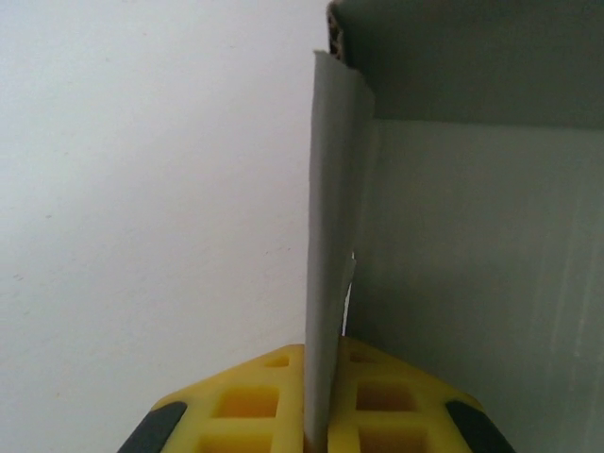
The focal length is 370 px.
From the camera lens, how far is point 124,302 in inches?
5.15

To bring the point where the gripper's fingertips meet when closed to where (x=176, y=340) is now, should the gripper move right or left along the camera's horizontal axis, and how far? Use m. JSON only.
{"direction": "left", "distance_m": 0.042}

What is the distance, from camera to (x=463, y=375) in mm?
95

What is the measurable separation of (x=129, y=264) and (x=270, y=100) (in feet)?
0.255

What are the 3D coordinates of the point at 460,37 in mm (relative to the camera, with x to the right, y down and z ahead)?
(44, -52, 100)

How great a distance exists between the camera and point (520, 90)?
9.8cm

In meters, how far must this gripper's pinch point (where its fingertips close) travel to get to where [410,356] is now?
0.029

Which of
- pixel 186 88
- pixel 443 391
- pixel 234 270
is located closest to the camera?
pixel 443 391

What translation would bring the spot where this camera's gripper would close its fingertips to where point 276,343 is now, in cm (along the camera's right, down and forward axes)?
(-0.9, 0.1, 2.0)

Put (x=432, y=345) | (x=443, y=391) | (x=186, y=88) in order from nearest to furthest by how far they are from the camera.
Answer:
(x=443, y=391)
(x=432, y=345)
(x=186, y=88)

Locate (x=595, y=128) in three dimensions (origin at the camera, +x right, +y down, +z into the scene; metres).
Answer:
(0.077, -0.025, 0.095)

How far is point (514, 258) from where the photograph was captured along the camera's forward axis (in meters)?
0.096

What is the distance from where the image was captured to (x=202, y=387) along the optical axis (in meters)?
0.070

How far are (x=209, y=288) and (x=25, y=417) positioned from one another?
0.277 ft

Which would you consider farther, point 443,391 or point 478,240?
point 478,240

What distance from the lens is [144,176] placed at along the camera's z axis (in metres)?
0.140

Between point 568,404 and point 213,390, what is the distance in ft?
0.278

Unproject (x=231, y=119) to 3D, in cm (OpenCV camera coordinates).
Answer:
(-2.4, -3.9, 13.4)

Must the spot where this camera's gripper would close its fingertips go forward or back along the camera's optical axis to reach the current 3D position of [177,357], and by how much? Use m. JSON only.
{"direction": "forward", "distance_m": 0.028}

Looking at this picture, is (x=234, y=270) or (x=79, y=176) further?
(x=79, y=176)

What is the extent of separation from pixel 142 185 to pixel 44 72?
8.5 cm

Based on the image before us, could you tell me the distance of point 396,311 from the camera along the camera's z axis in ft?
0.331

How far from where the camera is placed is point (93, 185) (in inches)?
5.74

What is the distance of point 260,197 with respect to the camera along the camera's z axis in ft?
0.409

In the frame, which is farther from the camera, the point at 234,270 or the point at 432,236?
the point at 234,270

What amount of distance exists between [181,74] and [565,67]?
5.03 inches
